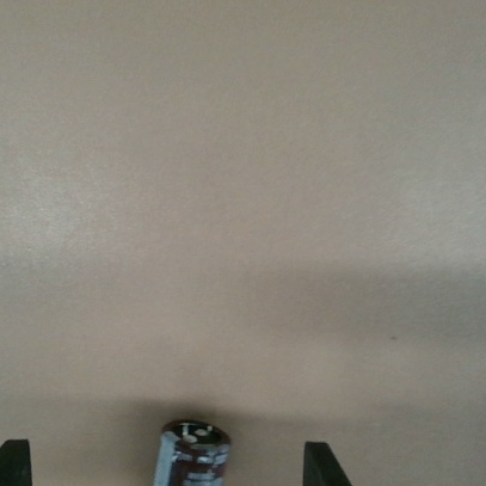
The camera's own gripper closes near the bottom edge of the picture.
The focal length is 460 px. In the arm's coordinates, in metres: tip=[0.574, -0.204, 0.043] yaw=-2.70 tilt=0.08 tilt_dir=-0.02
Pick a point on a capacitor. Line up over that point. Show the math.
Capacitor: pixel (192, 483)
Going straight down, the gripper lands at: (175, 441)
Offset right in the image ≈ 0.008 m
Offset up in the image ≈ -0.017 m
Image right, in the arm's axes = (cos(yaw), sin(yaw)) = (cos(-2.70), sin(-2.70)) = (-0.904, -0.427)
Image up, in the arm's axes = (-sin(yaw), cos(yaw)) = (0.427, -0.904)
Move = offset right × image right + offset up × image up = 0.008 × (-0.904, -0.427) + (-0.017) × (0.427, -0.904) = (-0.014, 0.012) m
New position = tip + move = (0.574, -0.204) + (-0.014, 0.012) = (0.560, -0.192) m
Length of the move = √((-0.014)² + 0.012²) = 0.018 m
Lined up before moving (within 0.02 m)? 0.018 < 0.02, so yes
